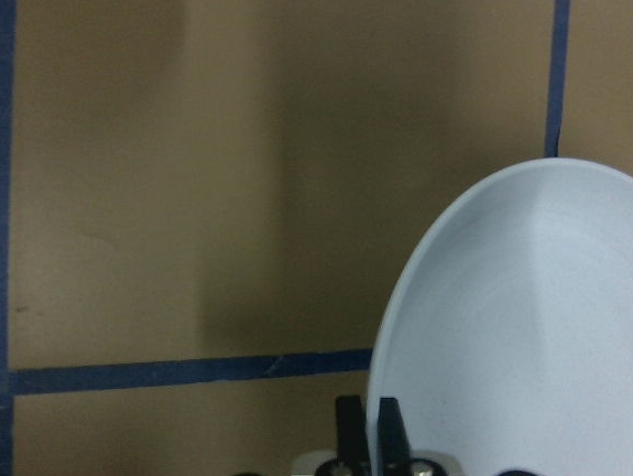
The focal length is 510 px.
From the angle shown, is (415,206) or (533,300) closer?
(533,300)

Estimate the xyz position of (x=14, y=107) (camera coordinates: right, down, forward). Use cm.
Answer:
(-10.9, -4.7, 18.6)

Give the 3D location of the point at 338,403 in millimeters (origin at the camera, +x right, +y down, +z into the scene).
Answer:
(7, 50, 152)

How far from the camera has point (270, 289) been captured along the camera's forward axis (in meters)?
0.218

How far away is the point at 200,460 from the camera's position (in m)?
0.214

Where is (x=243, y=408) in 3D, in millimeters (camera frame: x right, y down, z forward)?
(-31, 73, 218)

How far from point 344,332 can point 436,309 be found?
5.8cm

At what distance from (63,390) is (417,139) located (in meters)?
0.181

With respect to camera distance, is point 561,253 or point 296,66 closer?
point 561,253

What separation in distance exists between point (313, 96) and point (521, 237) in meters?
0.103

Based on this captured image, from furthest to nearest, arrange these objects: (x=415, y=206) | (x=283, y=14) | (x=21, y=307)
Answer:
(x=415, y=206) > (x=283, y=14) > (x=21, y=307)

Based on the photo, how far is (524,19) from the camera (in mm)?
248

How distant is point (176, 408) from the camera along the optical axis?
209mm

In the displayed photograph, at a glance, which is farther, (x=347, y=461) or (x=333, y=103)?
(x=333, y=103)

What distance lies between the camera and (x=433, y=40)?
23.4 cm

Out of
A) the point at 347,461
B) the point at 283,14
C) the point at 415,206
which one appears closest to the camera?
the point at 347,461

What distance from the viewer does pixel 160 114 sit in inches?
7.92

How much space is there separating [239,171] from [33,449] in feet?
0.436

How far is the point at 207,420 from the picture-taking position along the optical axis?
213mm

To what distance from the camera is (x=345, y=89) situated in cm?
22.3

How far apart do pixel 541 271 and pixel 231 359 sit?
12.9 cm

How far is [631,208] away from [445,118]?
0.090 m

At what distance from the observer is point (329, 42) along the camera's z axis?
22.0 cm
